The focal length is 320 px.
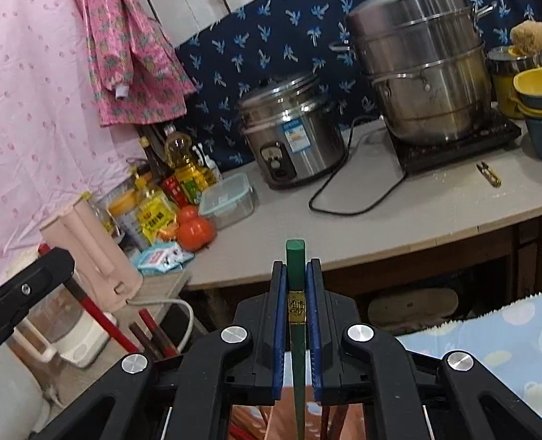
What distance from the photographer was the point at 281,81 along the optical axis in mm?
762

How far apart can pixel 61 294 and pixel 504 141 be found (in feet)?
3.094

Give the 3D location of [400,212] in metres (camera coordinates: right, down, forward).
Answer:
(0.232, -0.011, 0.548)

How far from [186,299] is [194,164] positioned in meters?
0.431

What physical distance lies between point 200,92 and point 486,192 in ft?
3.111

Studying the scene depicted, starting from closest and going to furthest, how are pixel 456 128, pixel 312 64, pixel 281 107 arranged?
pixel 456 128 → pixel 281 107 → pixel 312 64

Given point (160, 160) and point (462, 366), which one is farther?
point (160, 160)

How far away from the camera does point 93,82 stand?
0.845 metres

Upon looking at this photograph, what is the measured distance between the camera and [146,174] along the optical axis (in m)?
0.990

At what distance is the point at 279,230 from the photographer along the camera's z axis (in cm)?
69.1

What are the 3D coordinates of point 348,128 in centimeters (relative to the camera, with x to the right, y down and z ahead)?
(26.0, -30.4, 102.8)

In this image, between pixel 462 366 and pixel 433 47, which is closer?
pixel 462 366

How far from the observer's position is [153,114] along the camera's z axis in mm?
1034

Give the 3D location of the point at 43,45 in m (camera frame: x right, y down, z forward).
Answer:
(-0.774, -0.547, 0.749)

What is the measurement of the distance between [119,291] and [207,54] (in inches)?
30.80

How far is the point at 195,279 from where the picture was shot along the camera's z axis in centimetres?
67.6

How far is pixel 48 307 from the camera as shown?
51.0 centimetres

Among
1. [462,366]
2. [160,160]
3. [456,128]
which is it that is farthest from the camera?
[160,160]

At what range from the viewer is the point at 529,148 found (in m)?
0.492

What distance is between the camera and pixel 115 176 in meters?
1.010

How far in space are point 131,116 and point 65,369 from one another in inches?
31.07

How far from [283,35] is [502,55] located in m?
0.633

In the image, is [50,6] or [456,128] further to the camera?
[50,6]
